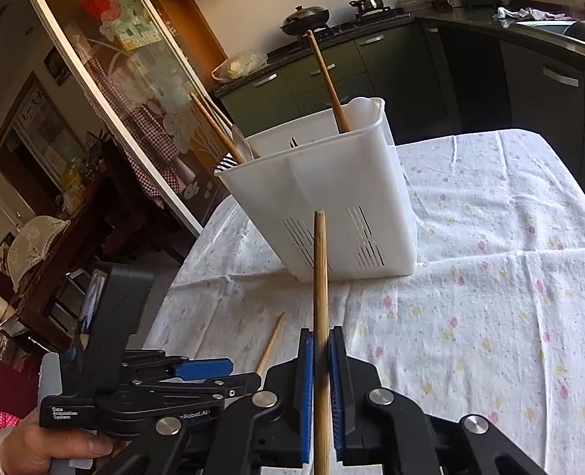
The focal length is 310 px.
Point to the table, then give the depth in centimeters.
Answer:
[541,285], 19.7 centimeters

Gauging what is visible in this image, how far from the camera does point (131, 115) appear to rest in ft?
3.46

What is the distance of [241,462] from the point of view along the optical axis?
5.1cm

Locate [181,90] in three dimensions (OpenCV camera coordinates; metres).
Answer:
(-0.595, -0.787, 1.428)

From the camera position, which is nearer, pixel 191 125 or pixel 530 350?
pixel 530 350

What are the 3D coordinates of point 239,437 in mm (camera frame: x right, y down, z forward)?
(-13, 45, 59)

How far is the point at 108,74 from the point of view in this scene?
3.116ft

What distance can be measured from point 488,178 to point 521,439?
29.3 centimetres

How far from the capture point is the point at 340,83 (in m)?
1.61

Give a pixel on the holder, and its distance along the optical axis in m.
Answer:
(333, 206), 0.237 m

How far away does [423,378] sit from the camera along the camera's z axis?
0.20 m

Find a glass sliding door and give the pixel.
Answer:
(119, 86)

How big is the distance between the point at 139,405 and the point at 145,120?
4.172 feet

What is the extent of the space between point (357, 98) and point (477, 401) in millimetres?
247

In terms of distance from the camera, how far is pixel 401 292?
26.6 centimetres

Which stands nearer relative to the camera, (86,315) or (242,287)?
(86,315)

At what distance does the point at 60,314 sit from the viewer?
7.550 feet

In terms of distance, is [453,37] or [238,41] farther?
[238,41]

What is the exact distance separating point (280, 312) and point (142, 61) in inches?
56.91

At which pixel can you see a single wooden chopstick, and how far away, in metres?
[319,285], 0.140 metres

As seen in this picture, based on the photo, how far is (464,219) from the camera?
0.29m
